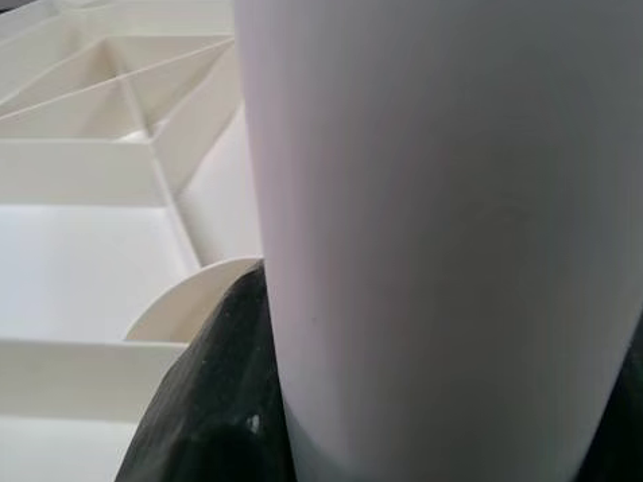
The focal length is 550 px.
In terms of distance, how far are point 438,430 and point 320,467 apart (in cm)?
1.5

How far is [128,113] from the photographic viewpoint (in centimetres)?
34.0

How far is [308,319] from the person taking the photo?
0.055 metres

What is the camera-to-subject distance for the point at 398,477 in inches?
2.28

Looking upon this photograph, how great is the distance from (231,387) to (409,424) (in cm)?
1.9

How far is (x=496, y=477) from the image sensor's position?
5.6 centimetres

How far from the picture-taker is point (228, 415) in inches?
2.26

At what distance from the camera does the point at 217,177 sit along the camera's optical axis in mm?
279

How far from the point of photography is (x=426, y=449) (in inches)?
2.19

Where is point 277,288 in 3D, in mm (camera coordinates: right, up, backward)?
(-4, -5, -57)

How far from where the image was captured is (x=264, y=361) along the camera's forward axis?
0.062 meters

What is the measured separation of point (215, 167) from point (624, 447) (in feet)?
0.831

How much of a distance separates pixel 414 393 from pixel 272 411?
16 mm

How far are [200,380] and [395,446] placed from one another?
0.86 inches

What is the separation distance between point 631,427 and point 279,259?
4.0 cm

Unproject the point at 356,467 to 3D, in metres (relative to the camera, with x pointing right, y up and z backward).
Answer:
(0.004, -0.024, -0.059)

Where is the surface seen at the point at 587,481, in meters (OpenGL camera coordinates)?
(0.030, -0.027, -0.061)

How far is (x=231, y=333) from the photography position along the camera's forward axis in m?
0.065
